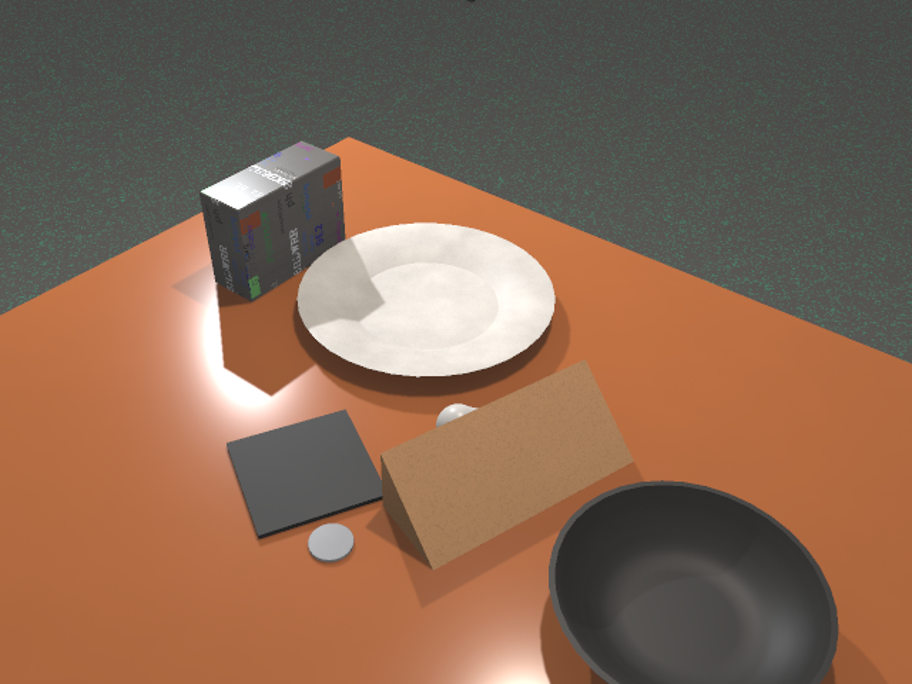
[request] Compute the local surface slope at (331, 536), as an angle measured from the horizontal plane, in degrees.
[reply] 0
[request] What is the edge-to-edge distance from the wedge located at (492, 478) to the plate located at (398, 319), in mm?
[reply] 48
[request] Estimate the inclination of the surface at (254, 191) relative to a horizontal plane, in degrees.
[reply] 1
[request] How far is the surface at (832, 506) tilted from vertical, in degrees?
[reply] 90
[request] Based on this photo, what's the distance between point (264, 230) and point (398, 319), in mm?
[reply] 108
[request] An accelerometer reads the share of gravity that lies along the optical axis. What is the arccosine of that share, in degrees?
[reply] 51
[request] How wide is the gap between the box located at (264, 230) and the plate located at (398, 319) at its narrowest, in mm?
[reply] 10
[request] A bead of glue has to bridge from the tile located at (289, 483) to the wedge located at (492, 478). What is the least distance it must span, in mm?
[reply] 3
